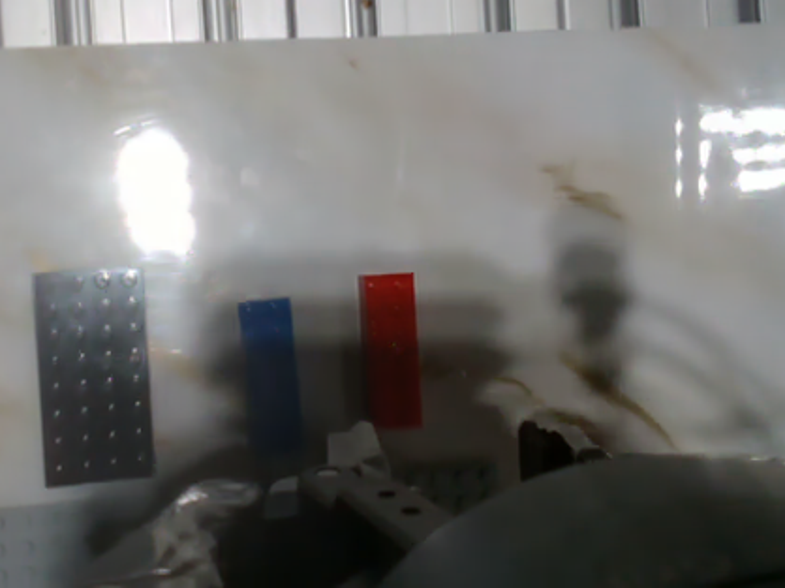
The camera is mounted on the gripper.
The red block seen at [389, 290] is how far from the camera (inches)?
Close to 10.7 inches.
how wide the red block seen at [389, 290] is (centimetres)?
1.7 centimetres or so.
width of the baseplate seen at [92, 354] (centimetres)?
I'd say 3.1 centimetres.
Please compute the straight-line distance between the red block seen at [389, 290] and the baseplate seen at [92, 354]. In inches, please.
It's about 3.7 inches.
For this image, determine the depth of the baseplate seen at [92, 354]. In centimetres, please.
25.8 centimetres or so.
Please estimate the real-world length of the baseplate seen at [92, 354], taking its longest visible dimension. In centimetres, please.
About 6.3 centimetres, I think.
